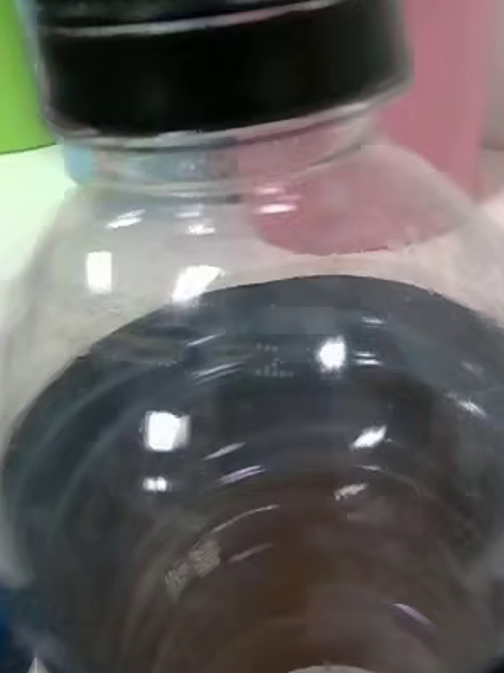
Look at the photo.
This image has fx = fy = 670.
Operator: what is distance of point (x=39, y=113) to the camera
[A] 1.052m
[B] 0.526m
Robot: B
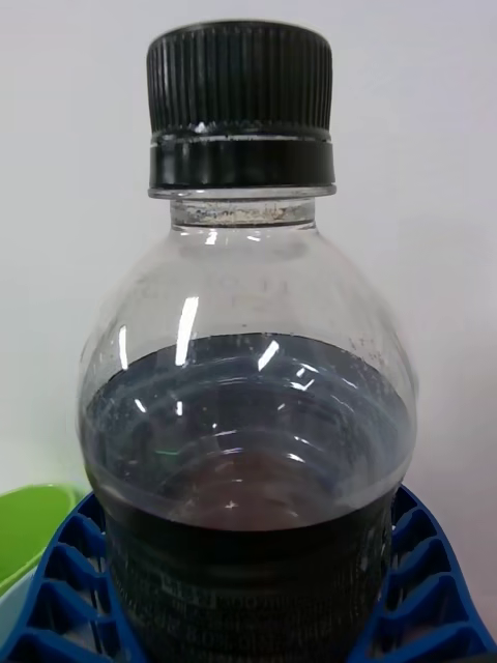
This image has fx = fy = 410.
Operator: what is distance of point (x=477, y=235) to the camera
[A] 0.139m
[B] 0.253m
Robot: B
